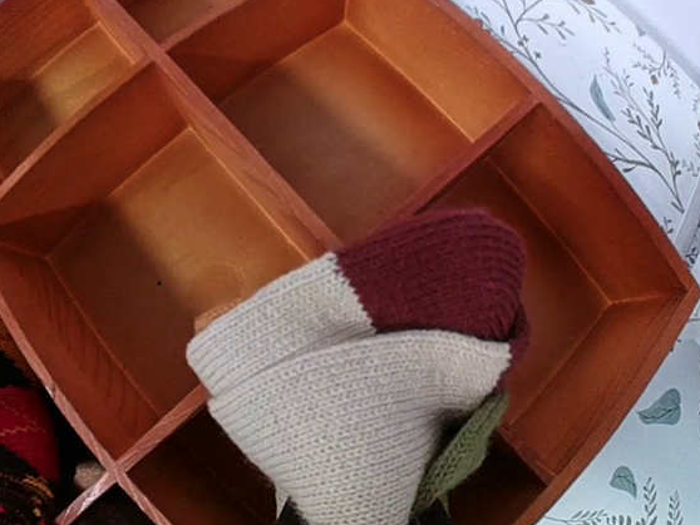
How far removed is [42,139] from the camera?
0.148 metres

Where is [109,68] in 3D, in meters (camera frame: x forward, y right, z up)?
(0.156, -0.107, 0.087)

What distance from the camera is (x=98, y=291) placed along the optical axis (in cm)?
14.0

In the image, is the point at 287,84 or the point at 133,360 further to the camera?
the point at 287,84

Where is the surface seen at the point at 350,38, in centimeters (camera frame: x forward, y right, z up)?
(16.8, 0.0, 9.7)

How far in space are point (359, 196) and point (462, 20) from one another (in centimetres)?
7.3

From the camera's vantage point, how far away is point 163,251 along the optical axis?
14.5cm

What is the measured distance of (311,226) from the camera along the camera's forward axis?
105 mm

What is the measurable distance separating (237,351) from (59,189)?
0.097m

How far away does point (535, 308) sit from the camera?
155 mm

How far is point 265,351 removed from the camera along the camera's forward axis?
7.7cm

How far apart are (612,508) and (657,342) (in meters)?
0.097

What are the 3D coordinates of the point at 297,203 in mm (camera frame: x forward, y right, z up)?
(106, -13, 15)

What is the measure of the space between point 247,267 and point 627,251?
0.444 ft

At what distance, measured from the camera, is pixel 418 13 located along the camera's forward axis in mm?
133

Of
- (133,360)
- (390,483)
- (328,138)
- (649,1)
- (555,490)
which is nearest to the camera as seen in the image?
(390,483)

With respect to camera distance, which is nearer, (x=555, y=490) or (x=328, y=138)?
(x=555, y=490)

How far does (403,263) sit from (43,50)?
0.194m

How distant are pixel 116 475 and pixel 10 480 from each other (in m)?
0.029

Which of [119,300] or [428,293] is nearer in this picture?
[428,293]

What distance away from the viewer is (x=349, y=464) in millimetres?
68

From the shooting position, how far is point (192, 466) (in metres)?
0.125

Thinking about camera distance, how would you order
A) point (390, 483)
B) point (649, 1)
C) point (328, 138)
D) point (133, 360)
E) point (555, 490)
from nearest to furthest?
point (390, 483), point (555, 490), point (133, 360), point (328, 138), point (649, 1)
